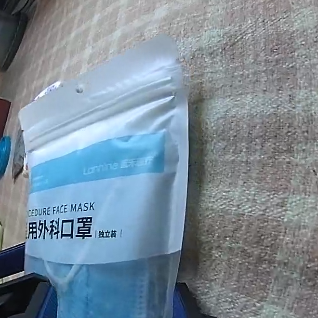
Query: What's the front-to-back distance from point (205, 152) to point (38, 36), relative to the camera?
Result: 30 cm
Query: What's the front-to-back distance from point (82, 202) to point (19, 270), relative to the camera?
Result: 4 cm
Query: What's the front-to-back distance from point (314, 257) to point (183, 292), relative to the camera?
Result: 2 cm
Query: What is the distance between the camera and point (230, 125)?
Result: 12 cm
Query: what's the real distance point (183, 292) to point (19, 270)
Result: 13 cm
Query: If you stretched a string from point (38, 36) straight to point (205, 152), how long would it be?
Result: 41 cm
